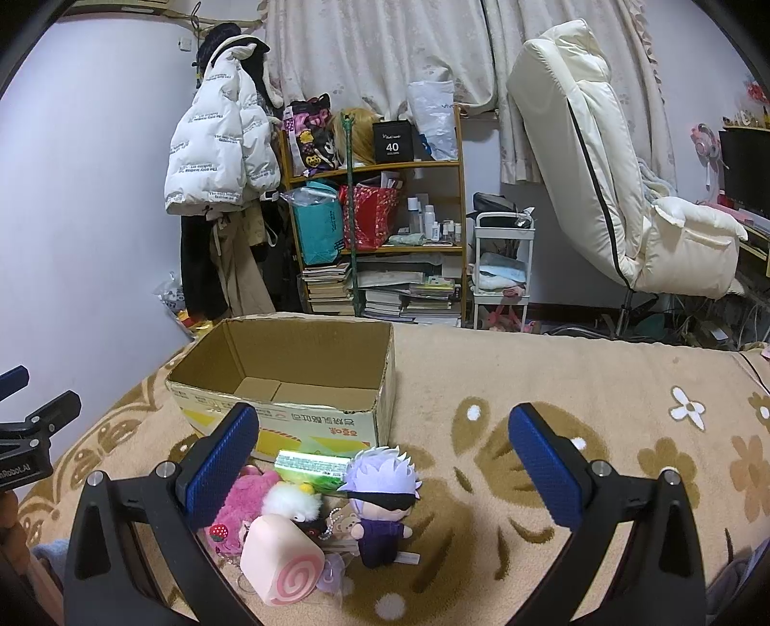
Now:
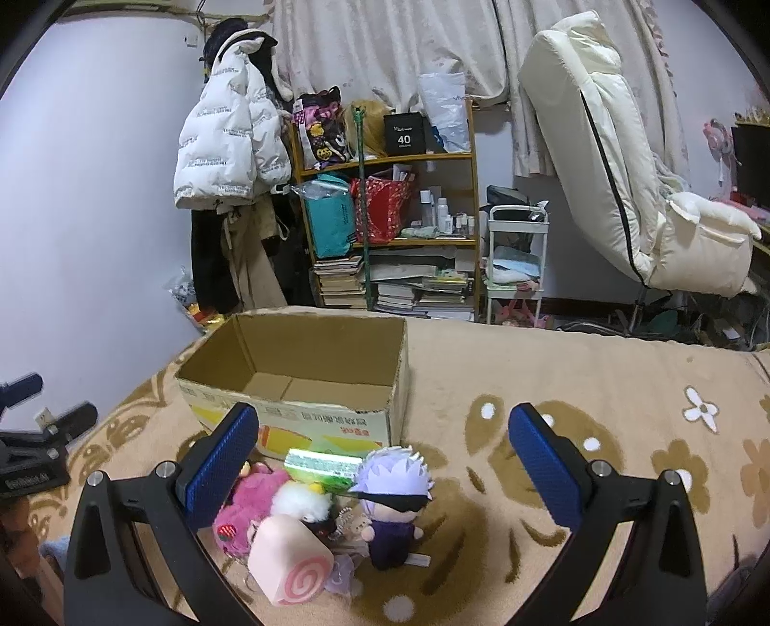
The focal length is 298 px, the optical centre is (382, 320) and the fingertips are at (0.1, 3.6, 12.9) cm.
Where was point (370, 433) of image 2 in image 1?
[358, 433]
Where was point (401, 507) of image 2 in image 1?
[390, 505]
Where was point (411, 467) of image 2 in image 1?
[399, 466]
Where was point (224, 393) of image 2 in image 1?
[215, 396]
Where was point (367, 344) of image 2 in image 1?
[355, 348]
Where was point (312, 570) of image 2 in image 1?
[303, 568]
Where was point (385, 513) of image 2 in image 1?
[374, 511]
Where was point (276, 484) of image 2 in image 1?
[267, 484]
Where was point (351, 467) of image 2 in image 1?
[340, 467]
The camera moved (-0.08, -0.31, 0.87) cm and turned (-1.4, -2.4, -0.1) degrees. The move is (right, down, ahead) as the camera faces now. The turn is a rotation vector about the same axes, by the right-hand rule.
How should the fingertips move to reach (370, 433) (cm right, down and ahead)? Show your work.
Match in image 1: (358, 433)
Lens distortion: small
With the camera's turn undone = (358, 433) rotated by (1.4, 2.4, 0.1) degrees = (370, 424)
Parallax in y = 424 - 433 = -9 px, too small to triangulate
Estimated depth ~ 24.0 cm
Right of the camera ~ -1.1 cm
Down from the camera ~ 9.6 cm
Offset = (right, down, depth) - fingertips = (-1.1, 9.6, 24.0) - (0.1, 3.6, 12.9) = (-1.2, 6.0, 11.1) cm
Between the fingers? no
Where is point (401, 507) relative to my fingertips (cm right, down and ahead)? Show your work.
Match in image 1: (390, 505)
Lens distortion: large, but it mostly cancels out here
With the camera's turn undone = (390, 505) rotated by (1.4, 2.4, 0.1) degrees = (402, 495)
Parallax in y = 495 - 507 = -12 px
Pixels from centre = 495 - 320 = 175 px
Depth = (focal length * move down - pixels from centre * move ahead) / parallax = (298 * (-0.31) - 175 * 0.87) / (-12) = (-92.38 - 152.25) / (-12) = -244.63 / (-12) = 20.4 cm
Right of the camera ~ 1.5 cm
Down from the camera ~ 15.0 cm
Offset = (right, down, depth) - fingertips = (1.5, 15.0, 20.4) - (0.1, 3.6, 12.9) = (1.4, 11.4, 7.5) cm
Between the fingers? no
